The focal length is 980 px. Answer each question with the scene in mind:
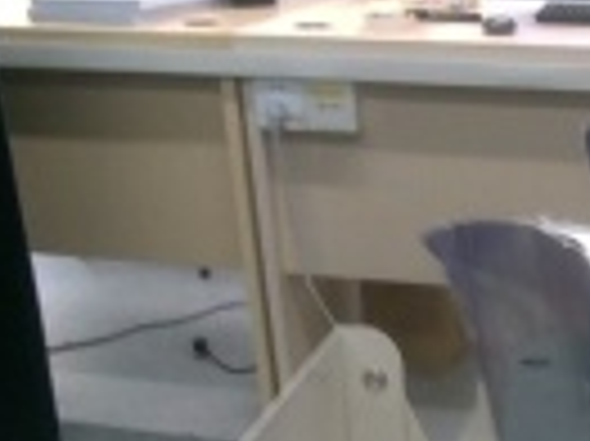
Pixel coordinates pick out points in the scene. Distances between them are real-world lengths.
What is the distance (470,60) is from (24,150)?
827 mm

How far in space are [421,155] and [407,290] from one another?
1.574 feet

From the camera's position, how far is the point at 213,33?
1689mm

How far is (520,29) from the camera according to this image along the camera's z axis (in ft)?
5.333

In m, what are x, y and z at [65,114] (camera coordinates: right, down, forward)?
(-0.371, -0.171, 1.842)

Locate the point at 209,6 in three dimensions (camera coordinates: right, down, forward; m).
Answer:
(-0.139, -0.382, 1.933)

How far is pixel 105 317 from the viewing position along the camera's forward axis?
2494 millimetres

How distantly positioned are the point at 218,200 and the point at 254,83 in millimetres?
226

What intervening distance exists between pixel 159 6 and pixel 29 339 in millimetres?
606

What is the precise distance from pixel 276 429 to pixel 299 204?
1421mm

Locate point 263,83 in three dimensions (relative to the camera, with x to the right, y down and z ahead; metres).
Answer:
(-0.040, -0.217, 1.677)

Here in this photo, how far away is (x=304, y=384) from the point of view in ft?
1.130

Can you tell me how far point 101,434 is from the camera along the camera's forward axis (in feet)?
6.444

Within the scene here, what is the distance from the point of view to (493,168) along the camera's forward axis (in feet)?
5.172

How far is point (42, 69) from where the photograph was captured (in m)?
1.824

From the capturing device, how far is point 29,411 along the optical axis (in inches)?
67.37

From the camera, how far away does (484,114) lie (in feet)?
5.087
